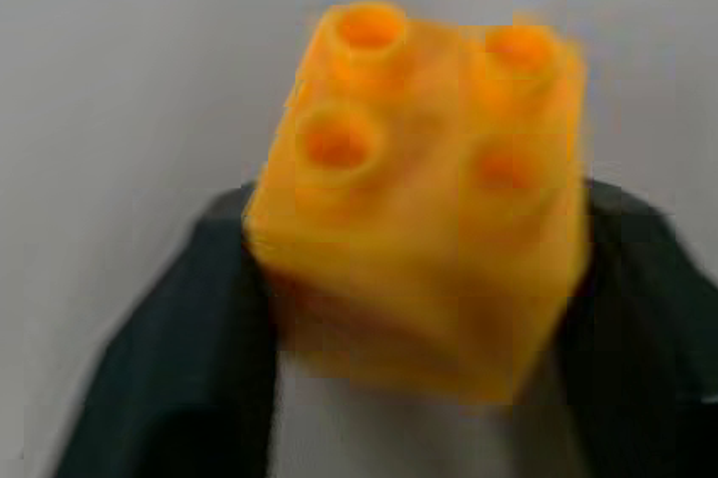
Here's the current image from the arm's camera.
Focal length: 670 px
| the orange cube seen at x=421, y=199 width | 1.4 inches |
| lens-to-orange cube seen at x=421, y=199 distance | 2.7 inches |
